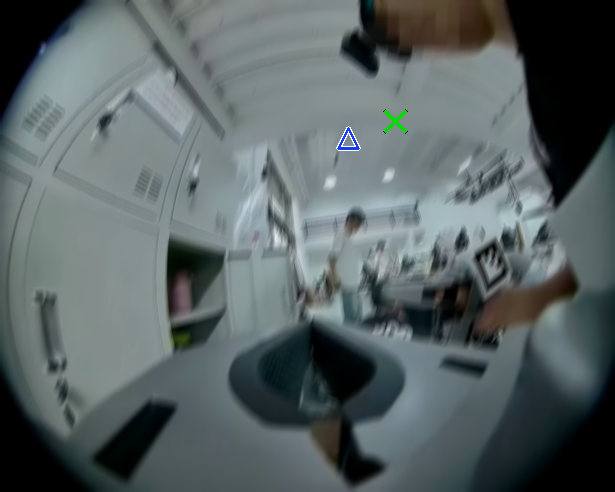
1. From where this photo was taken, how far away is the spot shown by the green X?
106.0cm.
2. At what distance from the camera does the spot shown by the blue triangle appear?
371.0cm.
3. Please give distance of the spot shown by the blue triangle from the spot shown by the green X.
334.8cm.
